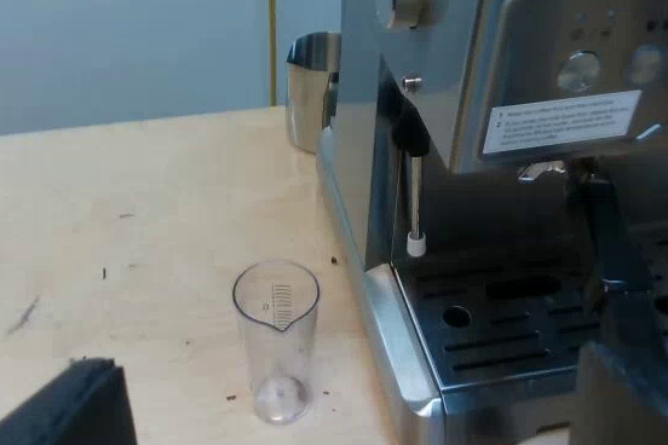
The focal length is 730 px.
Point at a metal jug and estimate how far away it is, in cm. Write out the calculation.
Location: (312, 87)
Edges: (307, 151), (315, 33)
Size in the image = √((315 − 307)² + (151 − 33)²) = 118 px
True size ≈ 11.1 cm
Depth = focal length × true size ÷ size in the image = 730 × 11.1 ÷ 118 = 68.7 cm
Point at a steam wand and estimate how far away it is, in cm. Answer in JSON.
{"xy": [415, 192], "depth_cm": 47.2}
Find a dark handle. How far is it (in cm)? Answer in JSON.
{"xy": [611, 253], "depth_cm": 33.9}
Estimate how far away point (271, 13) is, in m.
1.11
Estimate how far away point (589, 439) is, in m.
0.11
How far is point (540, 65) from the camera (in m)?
0.30
